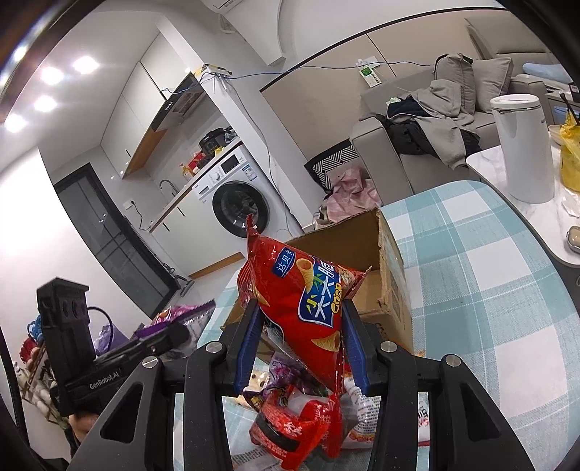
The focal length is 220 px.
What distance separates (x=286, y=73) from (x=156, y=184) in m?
2.106

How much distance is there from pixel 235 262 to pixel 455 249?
207.1cm

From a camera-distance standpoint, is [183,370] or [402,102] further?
[402,102]

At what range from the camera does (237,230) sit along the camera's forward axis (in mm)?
1720

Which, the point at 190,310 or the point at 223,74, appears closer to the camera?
the point at 190,310

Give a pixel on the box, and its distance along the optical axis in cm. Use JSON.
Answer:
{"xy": [392, 275], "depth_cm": 17.8}

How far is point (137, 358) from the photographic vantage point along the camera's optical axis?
126 millimetres

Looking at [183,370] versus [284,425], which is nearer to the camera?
[183,370]

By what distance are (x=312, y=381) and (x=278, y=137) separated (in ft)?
5.434

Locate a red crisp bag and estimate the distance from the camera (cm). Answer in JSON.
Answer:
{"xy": [308, 296], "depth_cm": 10.4}

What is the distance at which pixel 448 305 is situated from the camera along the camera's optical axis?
0.206 metres

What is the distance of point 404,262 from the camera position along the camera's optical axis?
0.303 m

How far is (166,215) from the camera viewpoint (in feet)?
6.620

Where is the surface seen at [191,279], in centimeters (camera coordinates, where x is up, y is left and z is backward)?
(-37.2, 139.5, -259.1)

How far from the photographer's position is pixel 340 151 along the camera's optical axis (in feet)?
5.587

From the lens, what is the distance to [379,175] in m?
1.059

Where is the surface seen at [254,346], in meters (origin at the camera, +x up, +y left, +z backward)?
(-0.042, 0.020, -0.090)

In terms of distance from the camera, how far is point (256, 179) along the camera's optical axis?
145.4 cm

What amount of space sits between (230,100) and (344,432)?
63.49 inches
